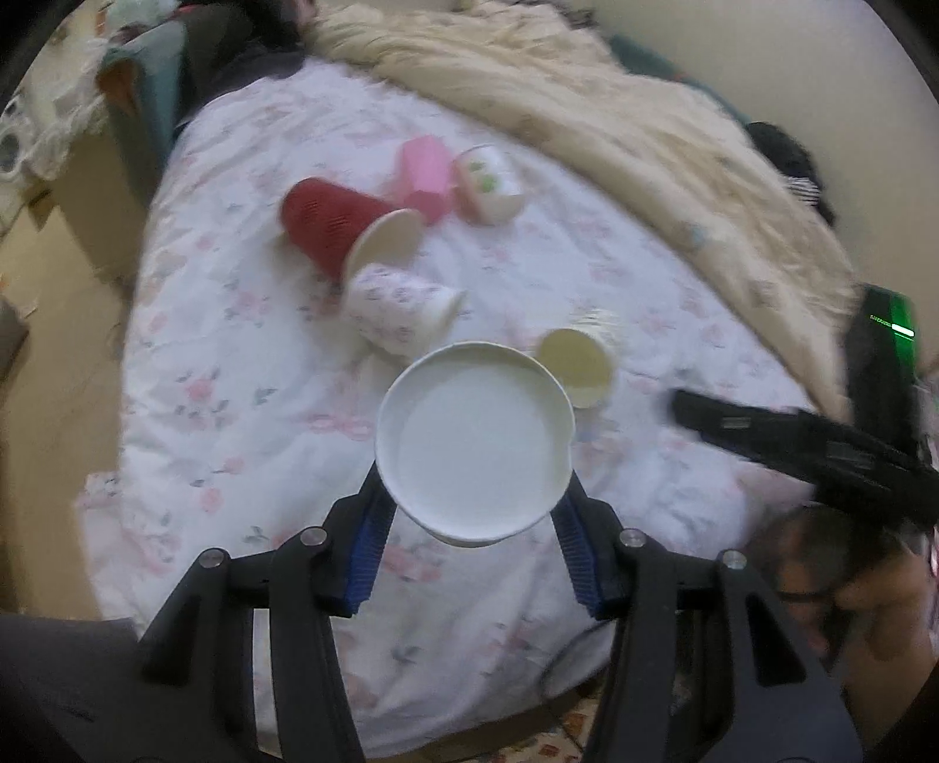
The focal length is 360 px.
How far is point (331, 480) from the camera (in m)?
0.221
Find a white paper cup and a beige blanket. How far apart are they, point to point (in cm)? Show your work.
White paper cup: at (474, 430), depth ≈ 8.7 cm
Beige blanket: at (657, 144), depth ≈ 52.8 cm
Offset across the image ≈ 58.6 cm
Depth offset = 52.8 − 8.7 = 44.1 cm
Straight-line distance = √(offset across the image² + depth offset²) = √(58.6² + 44.1²) = 73.3 cm
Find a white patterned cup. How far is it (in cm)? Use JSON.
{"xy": [581, 353], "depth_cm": 26.7}
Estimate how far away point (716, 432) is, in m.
0.125
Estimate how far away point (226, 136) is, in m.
0.325
